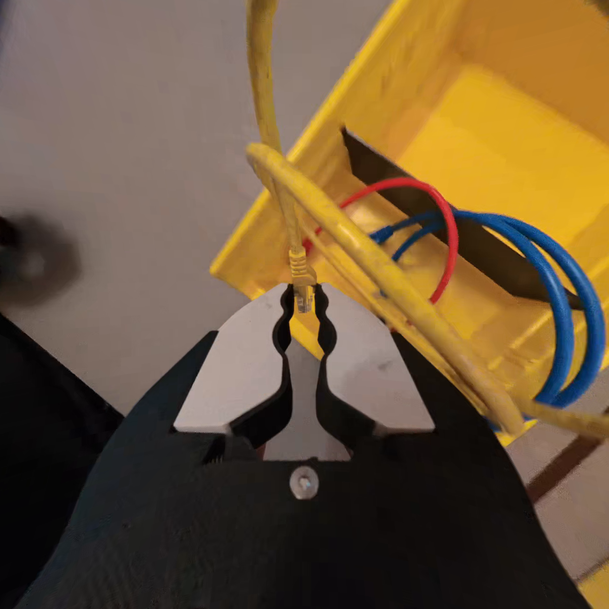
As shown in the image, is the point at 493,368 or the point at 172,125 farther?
the point at 172,125

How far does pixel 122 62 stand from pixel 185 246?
0.746ft

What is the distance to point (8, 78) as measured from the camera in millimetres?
342

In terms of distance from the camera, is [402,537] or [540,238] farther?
[540,238]

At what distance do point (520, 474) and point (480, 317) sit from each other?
0.158 m

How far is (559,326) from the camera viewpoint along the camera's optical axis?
0.376ft

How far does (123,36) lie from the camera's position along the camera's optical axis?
29.8cm

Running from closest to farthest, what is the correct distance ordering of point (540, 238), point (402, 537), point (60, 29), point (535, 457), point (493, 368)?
point (402, 537)
point (540, 238)
point (493, 368)
point (535, 457)
point (60, 29)

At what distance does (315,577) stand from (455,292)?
249 mm

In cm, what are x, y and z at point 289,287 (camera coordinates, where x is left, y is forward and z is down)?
(0.7, 12.2, -0.8)

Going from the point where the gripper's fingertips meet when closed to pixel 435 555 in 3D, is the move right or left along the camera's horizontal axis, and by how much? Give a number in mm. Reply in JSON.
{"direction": "right", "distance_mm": 21}

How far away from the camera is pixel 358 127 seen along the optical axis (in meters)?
0.194

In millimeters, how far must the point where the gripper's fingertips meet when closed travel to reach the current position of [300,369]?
162

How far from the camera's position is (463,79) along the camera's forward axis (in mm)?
224

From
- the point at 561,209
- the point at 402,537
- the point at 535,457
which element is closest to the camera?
the point at 402,537

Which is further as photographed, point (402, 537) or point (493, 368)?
point (493, 368)

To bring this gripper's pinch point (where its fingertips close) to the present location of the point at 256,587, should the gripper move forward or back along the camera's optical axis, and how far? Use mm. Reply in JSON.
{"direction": "back", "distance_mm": 106}

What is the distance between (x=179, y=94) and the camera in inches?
11.33

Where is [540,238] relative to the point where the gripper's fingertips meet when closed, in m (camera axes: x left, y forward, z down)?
(-0.116, -0.019, -0.025)

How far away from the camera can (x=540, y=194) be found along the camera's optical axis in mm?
218

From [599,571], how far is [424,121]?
1.471 ft

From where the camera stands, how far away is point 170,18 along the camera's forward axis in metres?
0.283

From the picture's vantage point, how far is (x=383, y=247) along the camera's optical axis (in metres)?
0.250

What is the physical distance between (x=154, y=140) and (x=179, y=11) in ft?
0.446

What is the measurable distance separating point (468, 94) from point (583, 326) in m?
0.211

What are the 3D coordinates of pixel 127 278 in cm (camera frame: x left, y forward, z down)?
(22.6, 32.6, -3.3)

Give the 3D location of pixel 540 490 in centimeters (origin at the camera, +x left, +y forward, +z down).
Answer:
(-22.6, 24.4, 17.8)
